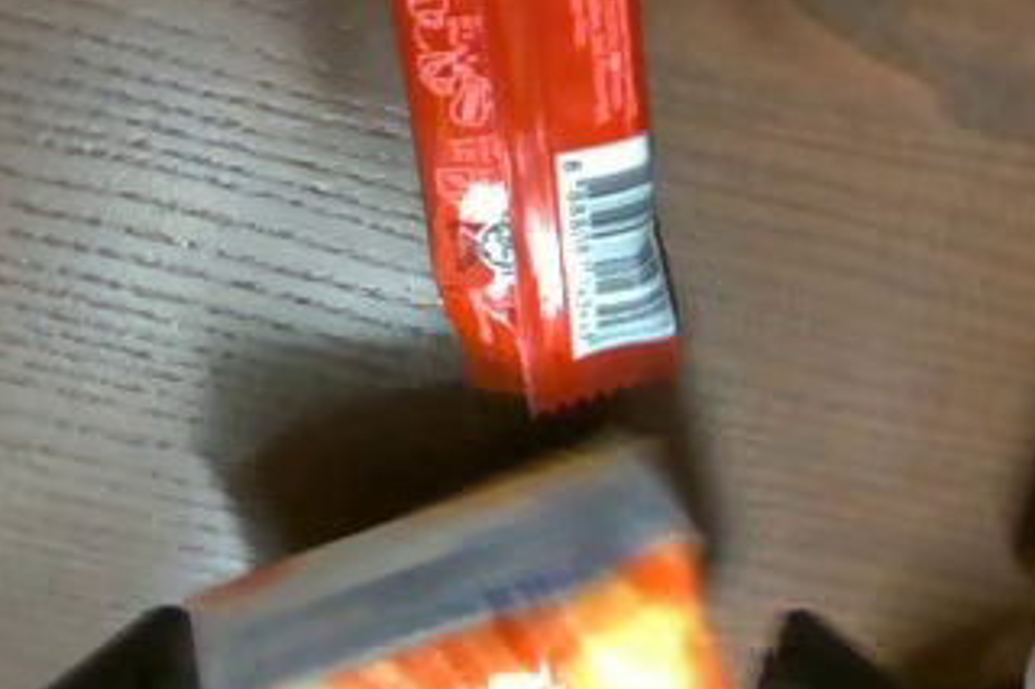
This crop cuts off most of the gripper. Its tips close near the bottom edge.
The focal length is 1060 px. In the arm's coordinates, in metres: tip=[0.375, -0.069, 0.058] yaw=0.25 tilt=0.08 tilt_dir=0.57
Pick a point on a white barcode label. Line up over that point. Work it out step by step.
White barcode label: pixel (625, 315)
Spot straight below the gripper: (431, 333)
Error right in the image ~ 0.026 m
Error up in the image ~ 0.007 m
Image right, in the arm's axes = (cos(yaw), sin(yaw)) = (cos(0.25), sin(0.25)) = (0.969, 0.247)
Image up, in the arm's axes = (-sin(yaw), cos(yaw)) = (-0.247, 0.969)
Move = error right * image right + error up * image up = 0.026 * (0.969, 0.247) + 0.007 * (-0.247, 0.969) = (0.023, 0.013) m
Goal = tip + move = (0.375, -0.069) + (0.023, 0.013) = (0.398, -0.056) m
Distance to move = sqrt(0.023**2 + 0.013**2) = 0.026 m
Already lined up (within 0.02 m)? 0.026 >= 0.02, so no
